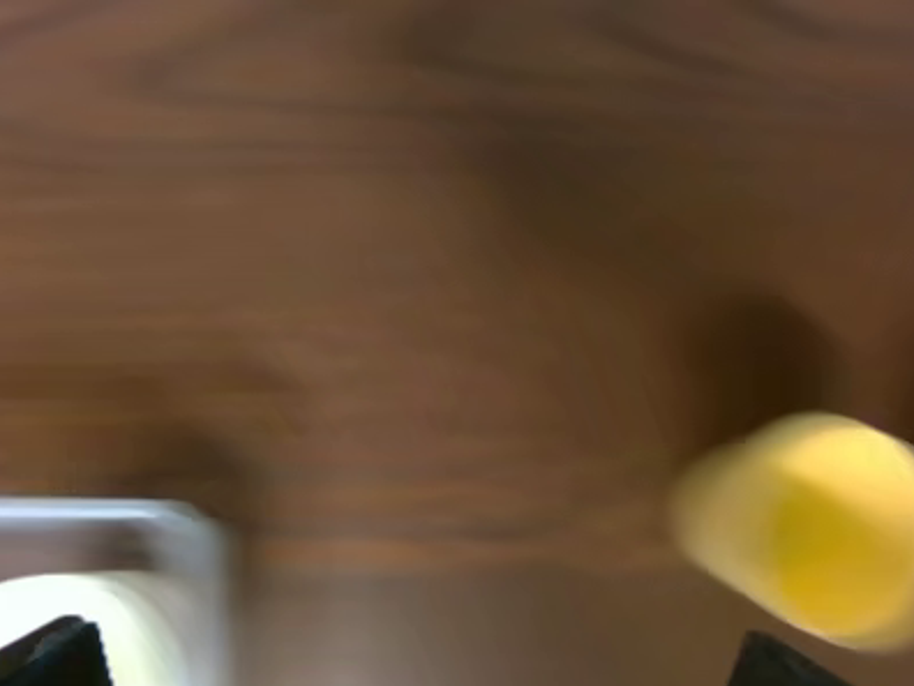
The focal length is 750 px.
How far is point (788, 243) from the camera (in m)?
0.357
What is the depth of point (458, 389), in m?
0.348
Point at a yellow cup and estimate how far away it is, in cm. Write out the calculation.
Pixel: (820, 523)
Endpoints: (780, 616), (873, 430)
Size in pixels = √((873 - 780)² + (616 - 430)²) = 208 px
Actual size ≈ 7.4 cm
Depth = focal length · actual size / size in pixels = 750 · 7.4 / 208 = 26.7 cm
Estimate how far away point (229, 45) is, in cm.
36.2
